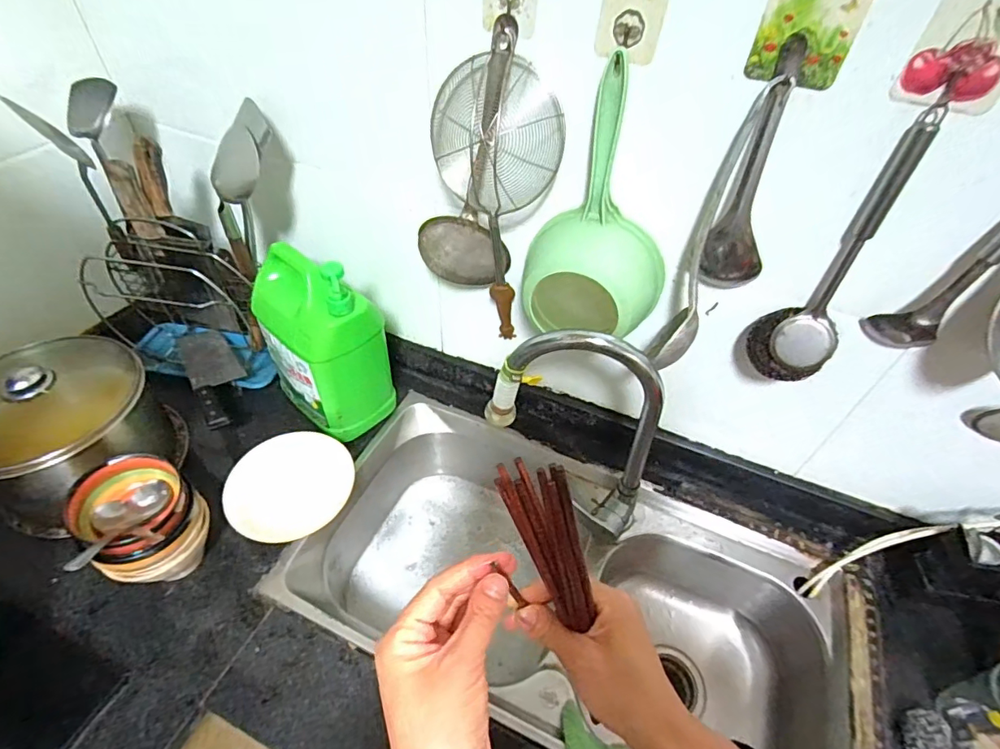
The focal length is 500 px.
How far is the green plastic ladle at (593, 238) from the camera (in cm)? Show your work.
Endpoints: (615, 50), (595, 331)
True size ≈ 31.5 cm
Size in the image = sqrt((615 - 595)^2 + (331 - 50)^2) = 282 px
Depth = focal length * true size / size in the image = 500 * 31.5 / 282 = 55.9 cm
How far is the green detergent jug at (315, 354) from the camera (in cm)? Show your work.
Endpoints: (276, 242), (353, 441)
True size ≈ 33.1 cm
Size in the image = sqrt((353 - 276)^2 + (441 - 242)^2) = 213 px
Depth = focal length * true size / size in the image = 500 * 33.1 / 213 = 77.7 cm
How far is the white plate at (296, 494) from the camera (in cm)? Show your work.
Endpoints: (223, 488), (353, 487)
True size ≈ 18.8 cm
Size in the image = sqrt((353 - 223)^2 + (488 - 487)^2) = 130 px
Depth = focal length * true size / size in the image = 500 * 18.8 / 130 = 72.3 cm
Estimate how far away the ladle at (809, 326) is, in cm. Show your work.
Endpoints: (948, 111), (747, 361)
True size ≈ 32.7 cm
Size in the image = sqrt((948 - 747)^2 + (361 - 111)^2) = 321 px
Depth = focal length * true size / size in the image = 500 * 32.7 / 321 = 50.9 cm
